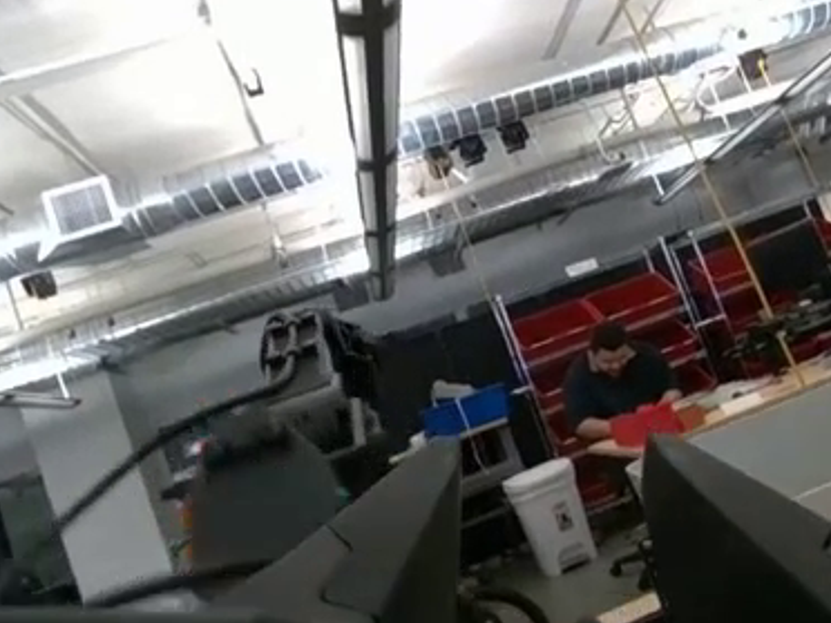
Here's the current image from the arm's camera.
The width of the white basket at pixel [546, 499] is 33 centimetres.
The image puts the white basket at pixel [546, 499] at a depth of 382 centimetres.
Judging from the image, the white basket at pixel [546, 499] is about 55 centimetres long.
